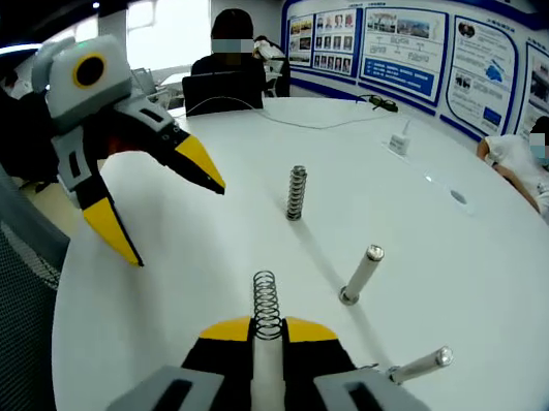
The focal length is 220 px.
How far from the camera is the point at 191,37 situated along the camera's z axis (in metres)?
3.063

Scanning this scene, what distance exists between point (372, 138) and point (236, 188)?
365 mm

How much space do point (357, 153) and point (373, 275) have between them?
26.8cm

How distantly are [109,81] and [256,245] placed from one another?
0.637 feet

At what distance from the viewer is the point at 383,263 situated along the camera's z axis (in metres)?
0.183

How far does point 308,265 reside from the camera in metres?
0.180

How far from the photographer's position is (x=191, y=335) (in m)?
0.125

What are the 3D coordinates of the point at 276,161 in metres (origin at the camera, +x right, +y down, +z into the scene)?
(0.003, -0.067, 0.328)

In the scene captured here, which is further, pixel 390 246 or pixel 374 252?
pixel 390 246

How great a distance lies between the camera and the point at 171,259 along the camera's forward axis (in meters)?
0.175

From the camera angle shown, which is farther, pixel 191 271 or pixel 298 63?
pixel 298 63

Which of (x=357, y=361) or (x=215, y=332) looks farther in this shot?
(x=357, y=361)

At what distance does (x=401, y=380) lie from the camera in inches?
3.43

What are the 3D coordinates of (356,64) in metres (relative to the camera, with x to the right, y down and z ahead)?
(1.070, -1.854, 2.265)

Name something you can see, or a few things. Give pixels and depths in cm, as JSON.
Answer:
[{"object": "fitted spring", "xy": [296, 193], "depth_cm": 20.6}]

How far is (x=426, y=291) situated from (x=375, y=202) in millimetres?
132

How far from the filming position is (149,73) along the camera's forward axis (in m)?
3.138

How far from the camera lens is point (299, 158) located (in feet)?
1.118
